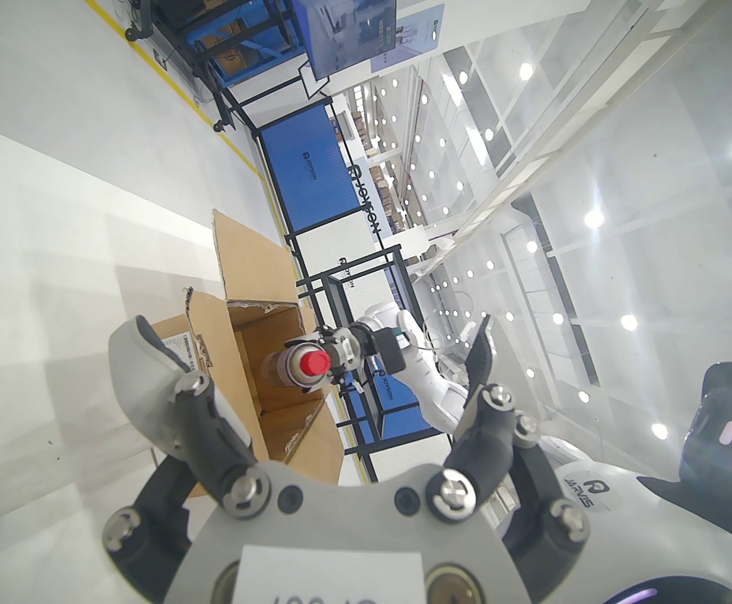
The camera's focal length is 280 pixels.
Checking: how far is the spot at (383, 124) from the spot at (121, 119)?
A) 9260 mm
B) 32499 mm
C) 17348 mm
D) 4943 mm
D) 4943 mm
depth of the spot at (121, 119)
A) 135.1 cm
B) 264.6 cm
A) 135.1 cm
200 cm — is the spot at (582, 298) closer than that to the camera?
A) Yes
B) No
B) No
